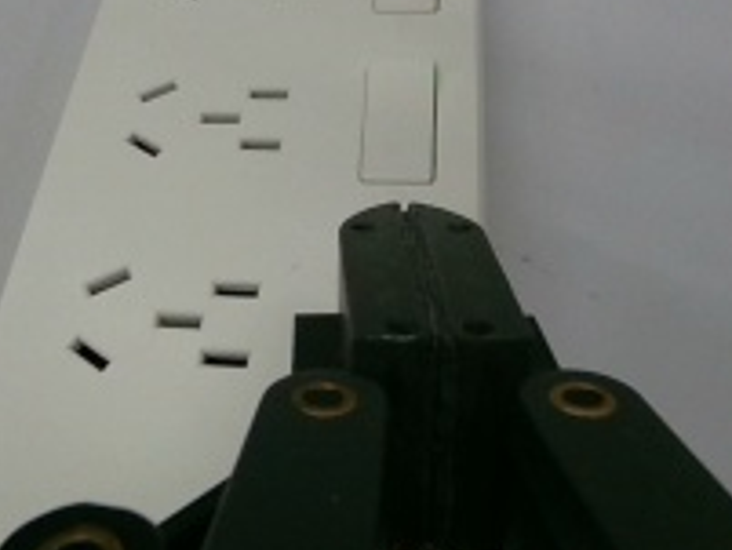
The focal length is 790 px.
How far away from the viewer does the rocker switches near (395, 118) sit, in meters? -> 0.152 meters or so.
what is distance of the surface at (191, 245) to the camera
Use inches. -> 5.5 inches, roughly.
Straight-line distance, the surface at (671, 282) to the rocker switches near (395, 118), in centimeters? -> My estimate is 6.4 centimeters.
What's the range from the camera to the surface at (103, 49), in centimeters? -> That's 16.6 centimeters.
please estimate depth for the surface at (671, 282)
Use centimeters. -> Roughly 15.9 centimeters from the viewpoint.
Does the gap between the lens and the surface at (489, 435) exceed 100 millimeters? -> No.
